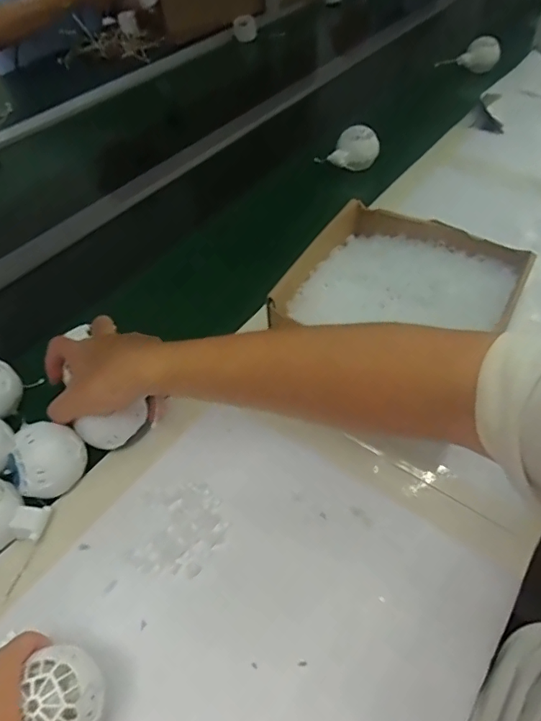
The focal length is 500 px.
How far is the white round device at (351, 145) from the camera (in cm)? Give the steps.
Endpoints: (314, 158), (377, 158)
Physical size ≈ 9.7 cm
Apparent size = 377 − 314 = 63 px
Distance from the camera = focal length × physical size / apparent size = 500 × 9.7 / 63 = 77.0 cm
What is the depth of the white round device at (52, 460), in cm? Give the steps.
Endpoints: (9, 460), (88, 460)
Physical size ≈ 6.7 cm
Apparent size = 88 − 9 = 79 px
Distance from the camera = focal length × physical size / apparent size = 500 × 6.7 / 79 = 42.4 cm
